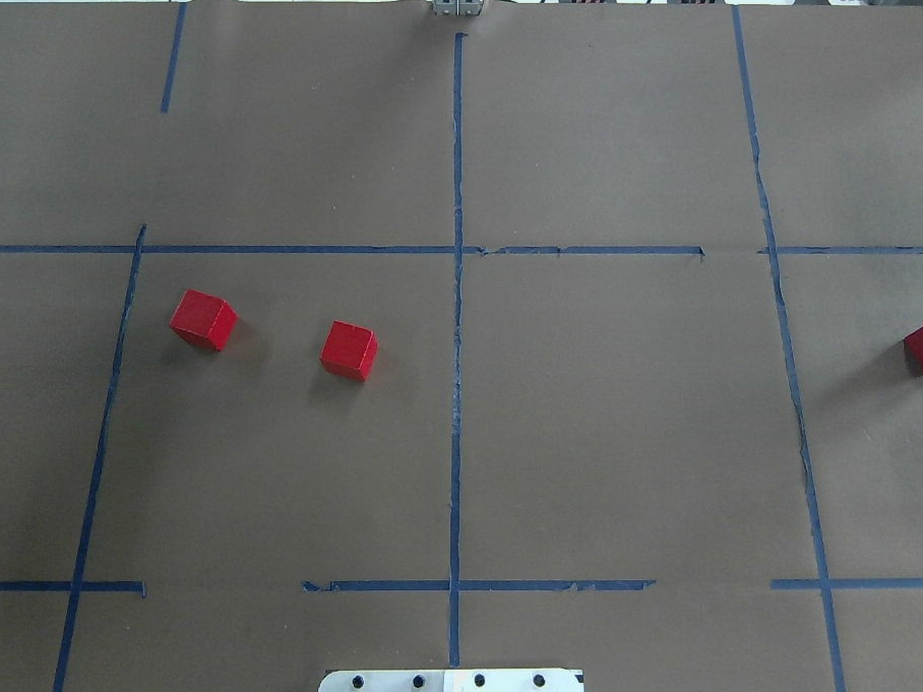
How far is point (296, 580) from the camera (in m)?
0.758
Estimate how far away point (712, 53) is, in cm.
101.3
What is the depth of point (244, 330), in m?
0.859
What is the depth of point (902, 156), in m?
0.946
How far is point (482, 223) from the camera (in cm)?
91.3
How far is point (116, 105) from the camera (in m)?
0.972
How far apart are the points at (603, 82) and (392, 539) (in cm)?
67.1
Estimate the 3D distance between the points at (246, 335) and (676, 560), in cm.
55.5
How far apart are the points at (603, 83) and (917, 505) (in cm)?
65.6
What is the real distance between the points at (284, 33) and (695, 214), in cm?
63.2
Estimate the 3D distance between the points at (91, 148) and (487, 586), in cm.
75.5
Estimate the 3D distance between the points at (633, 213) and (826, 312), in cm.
26.4
